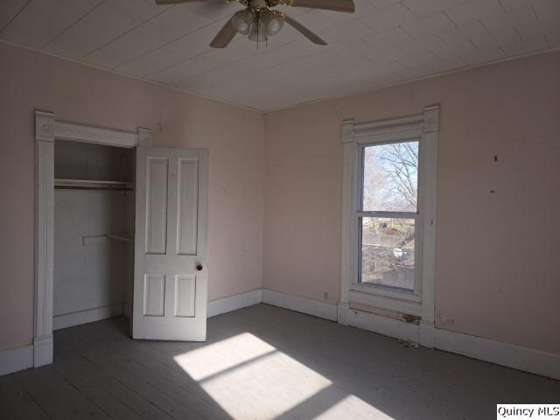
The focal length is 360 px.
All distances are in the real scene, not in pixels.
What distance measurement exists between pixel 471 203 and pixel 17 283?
4167 millimetres

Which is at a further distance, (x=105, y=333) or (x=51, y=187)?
(x=105, y=333)

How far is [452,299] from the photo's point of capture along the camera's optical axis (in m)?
3.59

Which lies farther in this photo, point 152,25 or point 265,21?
point 152,25

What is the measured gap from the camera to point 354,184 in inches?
171

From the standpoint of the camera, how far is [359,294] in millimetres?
4262

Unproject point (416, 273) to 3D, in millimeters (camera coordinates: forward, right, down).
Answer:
(3873, 1455, 678)

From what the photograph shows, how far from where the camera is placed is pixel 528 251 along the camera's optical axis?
3.18 meters

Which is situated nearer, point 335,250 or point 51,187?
point 51,187

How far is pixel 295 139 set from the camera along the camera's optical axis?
4941mm

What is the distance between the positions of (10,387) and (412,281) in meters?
3.76

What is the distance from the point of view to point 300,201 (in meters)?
4.89

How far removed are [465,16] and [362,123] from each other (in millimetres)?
1761

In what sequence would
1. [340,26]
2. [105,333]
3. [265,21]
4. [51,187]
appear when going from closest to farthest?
[265,21] → [340,26] → [51,187] → [105,333]

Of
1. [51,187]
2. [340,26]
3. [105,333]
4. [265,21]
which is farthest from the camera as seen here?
[105,333]

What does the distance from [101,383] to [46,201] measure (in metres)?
1.64

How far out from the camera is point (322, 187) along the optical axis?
465 centimetres

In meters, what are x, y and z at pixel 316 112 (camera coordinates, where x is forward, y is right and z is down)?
(4.70, 0.47, -1.27)

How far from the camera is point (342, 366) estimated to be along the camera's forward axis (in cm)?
327

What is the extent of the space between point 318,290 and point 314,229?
780 mm

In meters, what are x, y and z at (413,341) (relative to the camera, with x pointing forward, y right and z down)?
(3.80, 1.40, 1.38)

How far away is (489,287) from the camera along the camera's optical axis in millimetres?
3381

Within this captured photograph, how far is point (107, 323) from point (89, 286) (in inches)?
19.6
